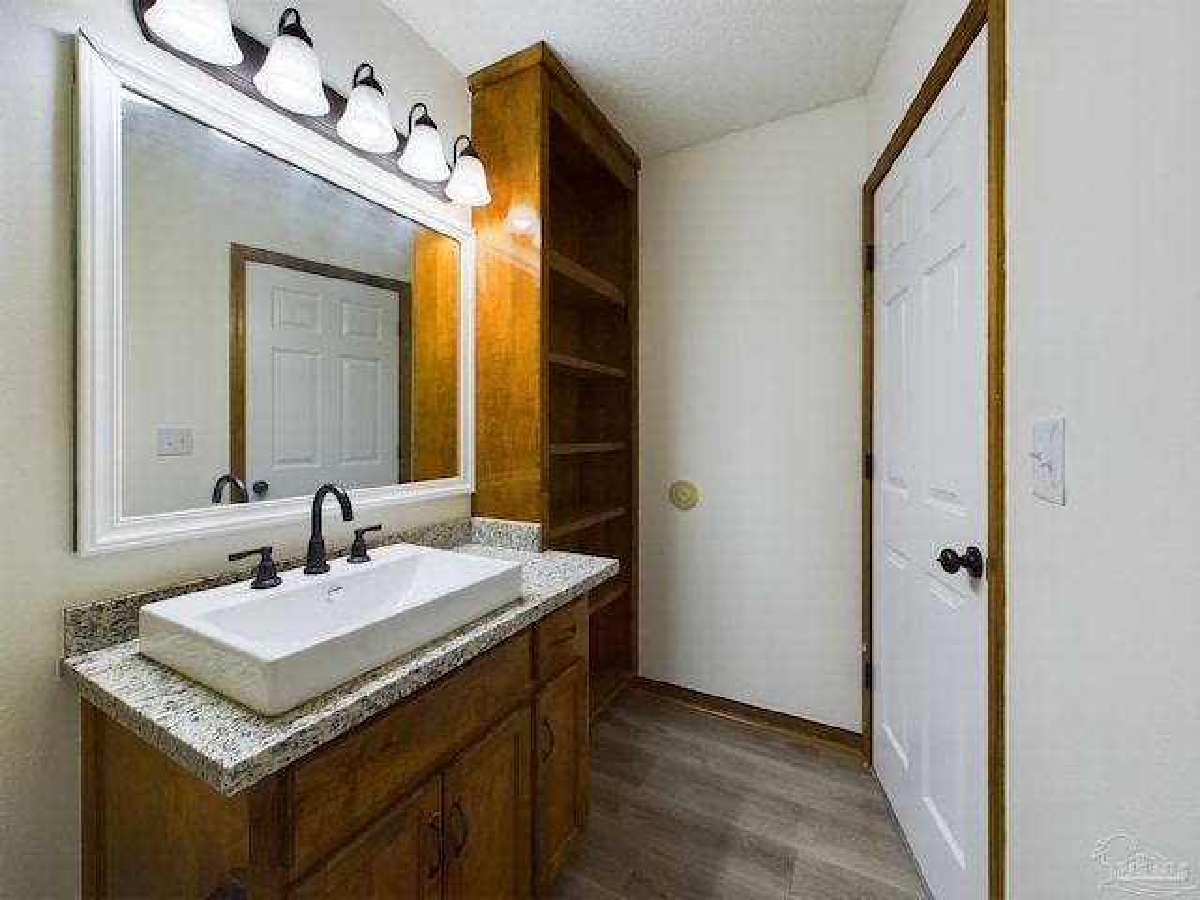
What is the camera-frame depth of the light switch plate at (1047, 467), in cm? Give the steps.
Opposite edges: (1047, 419), (1047, 502)
Physical size across the view ≈ 13.4 cm
Apparent size = 502 − 419 = 83 px
Focal length ≈ 470 px
Distance = focal length × physical size / apparent size = 470 × 13.4 / 83 = 75.9 cm
